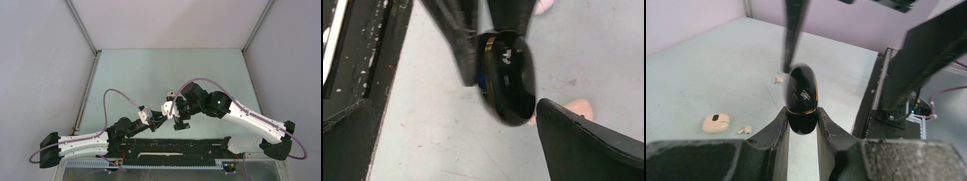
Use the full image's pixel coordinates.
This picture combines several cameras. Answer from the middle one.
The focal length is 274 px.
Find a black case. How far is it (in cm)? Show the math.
Position in the image: (510, 76)
Endpoints: (502, 30), (508, 125)
Size in the image = sqrt((508 - 502)^2 + (125 - 30)^2) = 95 px
Actual size ≈ 5.1 cm
Depth = focal length * actual size / size in the image = 274 * 5.1 / 95 = 14.7 cm
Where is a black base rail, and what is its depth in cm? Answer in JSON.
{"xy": [349, 13], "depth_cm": 35.1}
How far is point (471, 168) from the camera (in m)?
0.40
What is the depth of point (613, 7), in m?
0.43
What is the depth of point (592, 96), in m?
0.44
